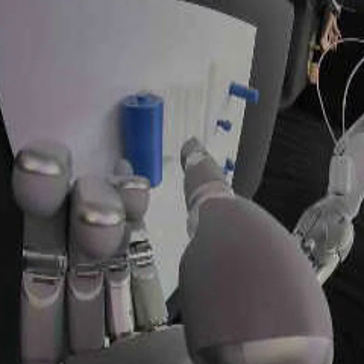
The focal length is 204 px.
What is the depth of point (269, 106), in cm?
53.7
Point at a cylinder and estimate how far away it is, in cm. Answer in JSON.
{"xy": [141, 128], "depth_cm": 14.6}
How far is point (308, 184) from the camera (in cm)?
141.8
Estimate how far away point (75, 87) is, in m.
0.119
